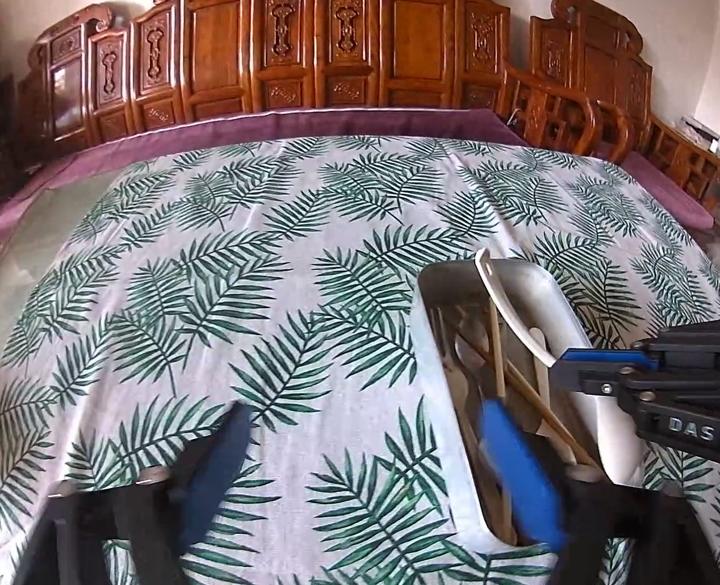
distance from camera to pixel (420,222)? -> 400 mm
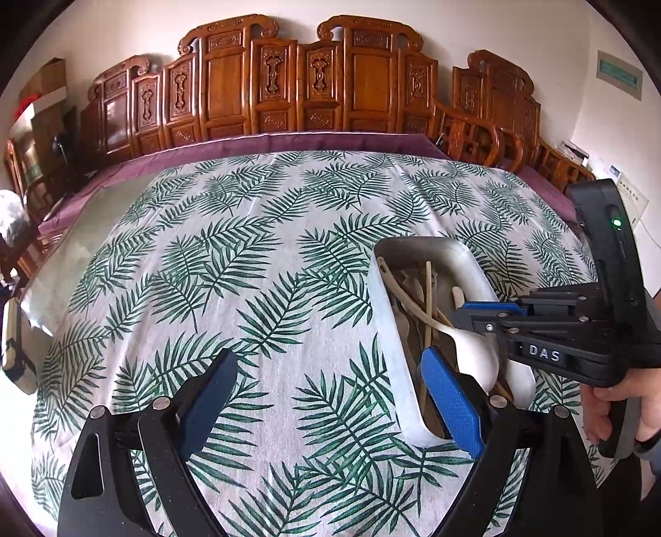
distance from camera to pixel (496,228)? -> 399 mm
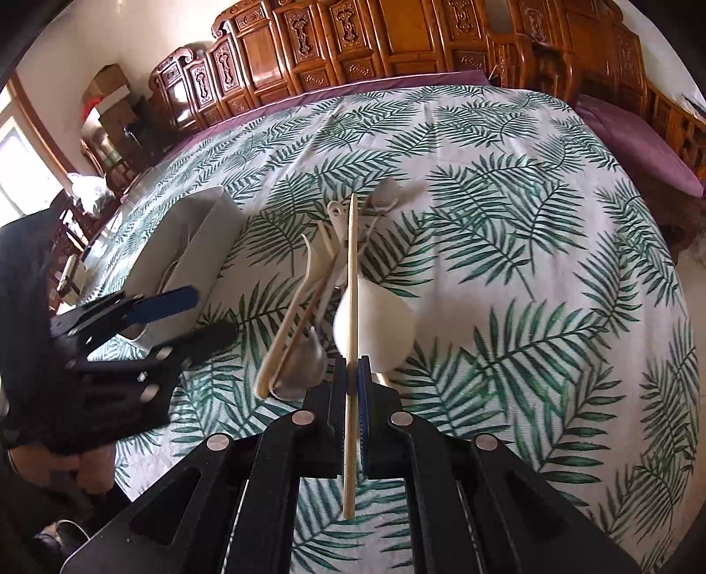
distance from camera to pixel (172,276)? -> 219 mm
